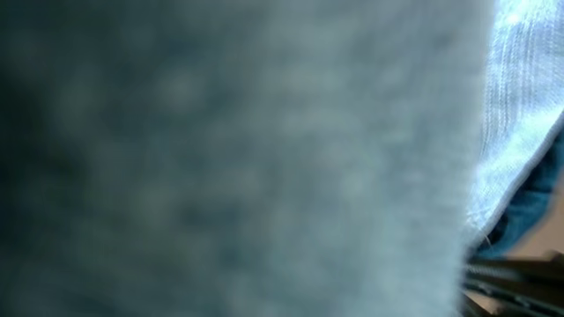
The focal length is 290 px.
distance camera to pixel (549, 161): 320 mm
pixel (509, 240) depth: 321 mm
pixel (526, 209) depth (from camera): 323 mm
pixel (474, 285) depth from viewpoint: 164 mm
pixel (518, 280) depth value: 155 mm
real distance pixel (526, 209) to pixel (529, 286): 228 mm
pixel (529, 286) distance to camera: 150 mm
